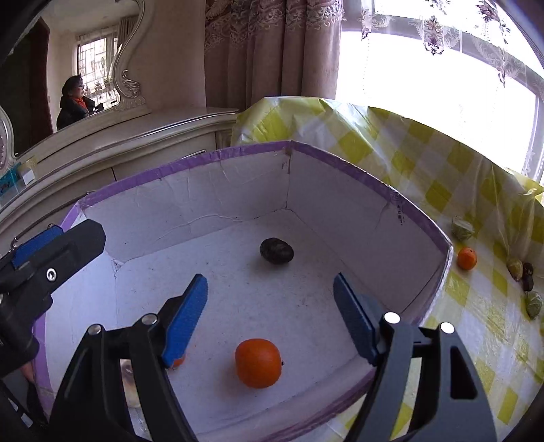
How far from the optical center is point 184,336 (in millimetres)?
74

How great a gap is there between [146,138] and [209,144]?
0.649 ft

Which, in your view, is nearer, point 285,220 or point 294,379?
point 294,379

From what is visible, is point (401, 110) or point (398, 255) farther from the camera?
point (401, 110)

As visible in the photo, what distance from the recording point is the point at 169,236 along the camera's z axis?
0.895 feet

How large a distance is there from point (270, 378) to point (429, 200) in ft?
1.55

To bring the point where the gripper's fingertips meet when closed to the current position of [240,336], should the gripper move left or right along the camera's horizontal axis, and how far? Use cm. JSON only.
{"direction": "left", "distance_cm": 3.3}

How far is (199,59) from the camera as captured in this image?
26.05 inches

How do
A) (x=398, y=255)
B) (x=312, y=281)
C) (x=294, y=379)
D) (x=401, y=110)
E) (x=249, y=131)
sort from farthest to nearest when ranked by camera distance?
(x=401, y=110) → (x=249, y=131) → (x=312, y=281) → (x=398, y=255) → (x=294, y=379)

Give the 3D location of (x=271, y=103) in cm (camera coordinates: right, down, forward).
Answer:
(0.1, -17.9, 27.3)

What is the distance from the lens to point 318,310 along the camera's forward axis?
0.700 ft

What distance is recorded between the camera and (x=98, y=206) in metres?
0.19

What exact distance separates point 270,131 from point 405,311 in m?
0.29

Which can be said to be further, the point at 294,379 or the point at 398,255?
the point at 398,255

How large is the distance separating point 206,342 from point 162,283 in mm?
100

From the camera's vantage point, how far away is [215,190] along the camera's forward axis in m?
0.28

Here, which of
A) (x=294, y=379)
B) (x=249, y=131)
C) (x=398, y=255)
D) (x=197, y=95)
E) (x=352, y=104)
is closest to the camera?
(x=294, y=379)

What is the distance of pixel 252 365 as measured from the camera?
13.5cm

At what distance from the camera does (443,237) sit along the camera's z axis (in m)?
0.13

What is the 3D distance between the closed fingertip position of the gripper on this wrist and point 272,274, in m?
0.12

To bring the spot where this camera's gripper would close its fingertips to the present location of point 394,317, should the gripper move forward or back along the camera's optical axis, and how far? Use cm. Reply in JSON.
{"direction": "back", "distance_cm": 6.2}

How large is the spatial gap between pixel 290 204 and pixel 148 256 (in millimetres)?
235

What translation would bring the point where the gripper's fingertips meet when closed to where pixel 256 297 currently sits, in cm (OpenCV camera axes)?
(-1.8, 4.6, 9.7)

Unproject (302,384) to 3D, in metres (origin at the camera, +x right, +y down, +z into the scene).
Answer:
(0.029, 0.149, 0.153)

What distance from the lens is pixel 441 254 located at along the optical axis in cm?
13.2

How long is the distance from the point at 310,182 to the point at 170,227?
0.20 metres

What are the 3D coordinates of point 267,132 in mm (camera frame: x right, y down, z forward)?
(-6, -134, 285)
